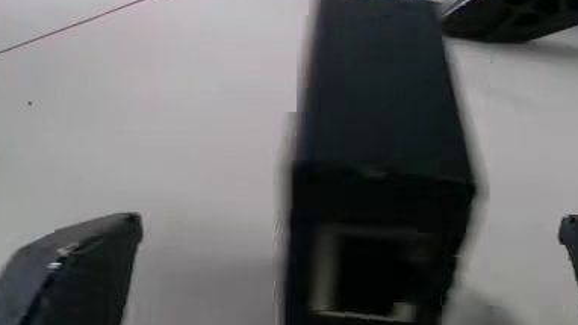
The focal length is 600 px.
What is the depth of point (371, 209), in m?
0.07
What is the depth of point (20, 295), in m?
0.07
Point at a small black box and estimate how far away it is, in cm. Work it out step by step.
Pixel: (374, 198)
Edge pixels: (286, 224), (463, 242)
Size in pixels = √((463 − 286)² + (242 − 224)²) = 178 px
Actual size ≈ 2.1 cm
Depth = focal length × actual size / size in pixels = 600 × 2.1 / 178 = 7.1 cm
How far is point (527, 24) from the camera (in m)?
0.20
